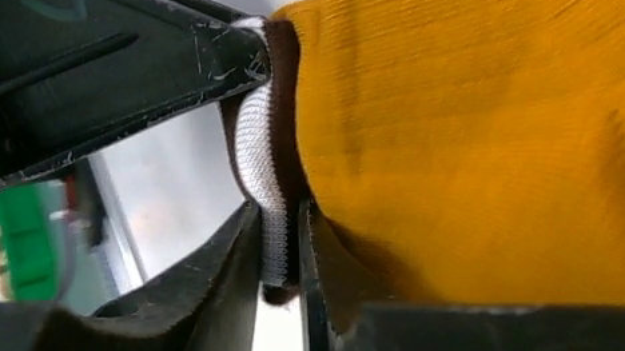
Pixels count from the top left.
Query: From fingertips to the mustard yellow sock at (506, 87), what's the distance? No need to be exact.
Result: 0.08 meters
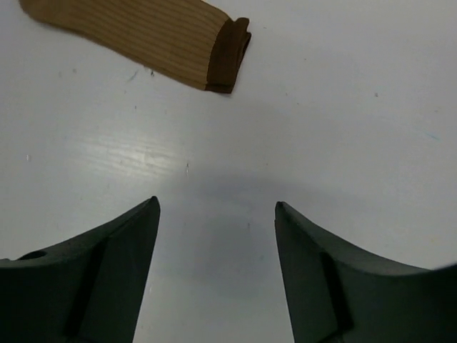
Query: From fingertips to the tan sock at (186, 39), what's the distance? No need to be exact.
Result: 0.19 meters
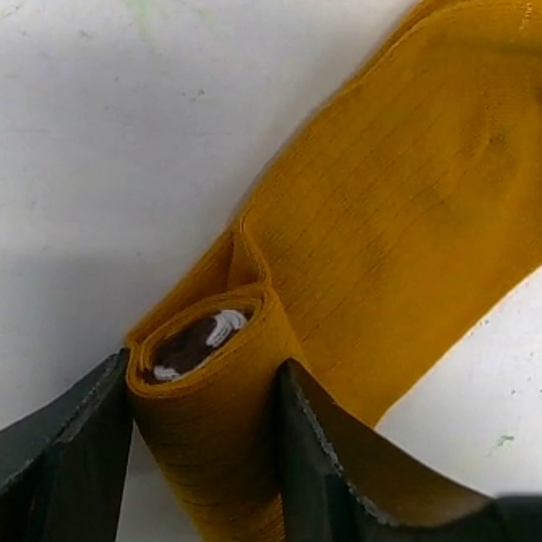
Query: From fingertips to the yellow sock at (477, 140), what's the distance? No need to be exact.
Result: 0.09 meters
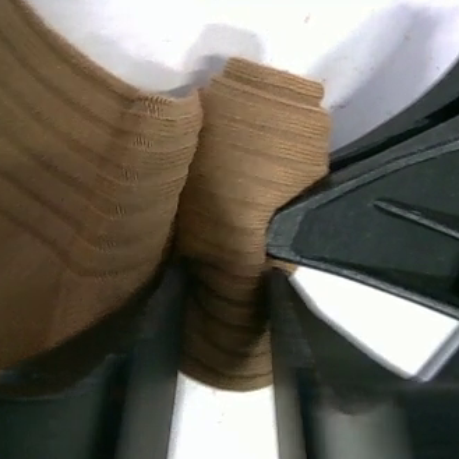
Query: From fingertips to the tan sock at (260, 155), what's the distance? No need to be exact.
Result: 0.03 meters
